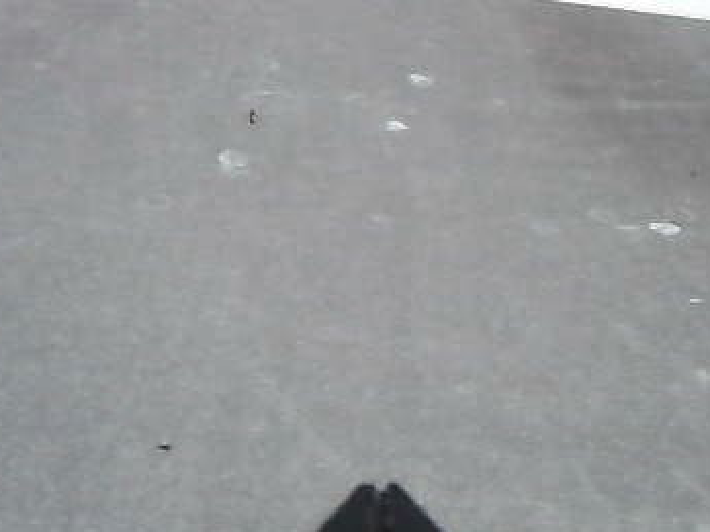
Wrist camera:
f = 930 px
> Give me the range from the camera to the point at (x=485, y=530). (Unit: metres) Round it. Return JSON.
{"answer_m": 0.27}
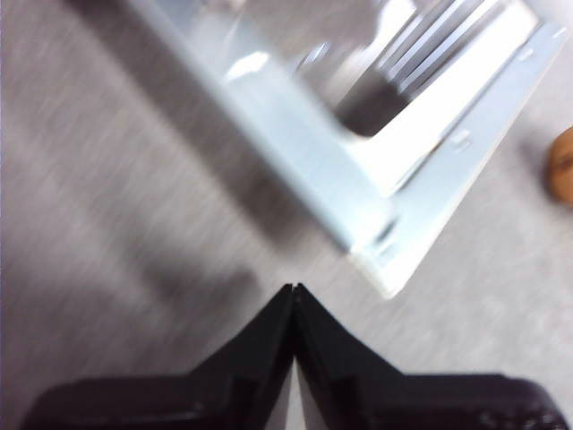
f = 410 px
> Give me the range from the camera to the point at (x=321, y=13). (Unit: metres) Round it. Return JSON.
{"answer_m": 0.24}
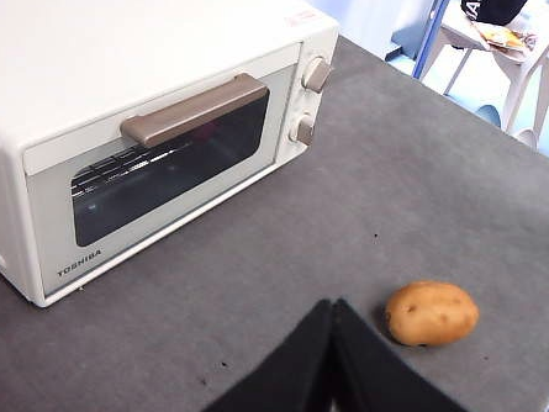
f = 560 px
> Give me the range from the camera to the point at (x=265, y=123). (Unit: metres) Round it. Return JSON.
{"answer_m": 0.60}
